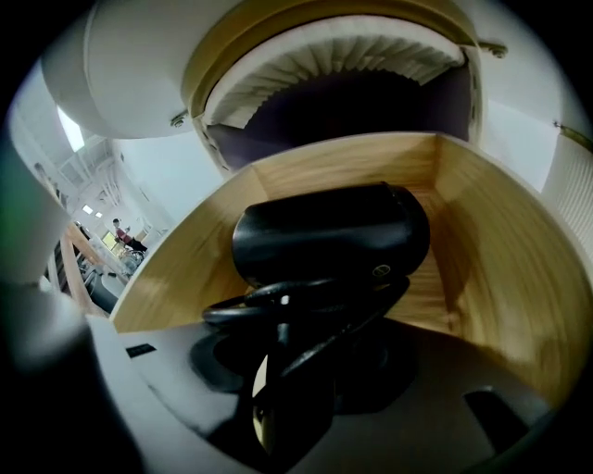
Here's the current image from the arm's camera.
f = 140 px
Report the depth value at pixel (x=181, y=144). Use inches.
Around 27.1 inches
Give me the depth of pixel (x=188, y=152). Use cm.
Around 72.2 centimetres
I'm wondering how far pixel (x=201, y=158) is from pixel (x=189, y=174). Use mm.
Around 280 millimetres
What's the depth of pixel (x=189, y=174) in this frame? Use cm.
Around 89.2 centimetres
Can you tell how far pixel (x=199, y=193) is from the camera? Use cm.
Around 102.4 centimetres
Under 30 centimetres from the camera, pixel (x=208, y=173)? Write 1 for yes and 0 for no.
0
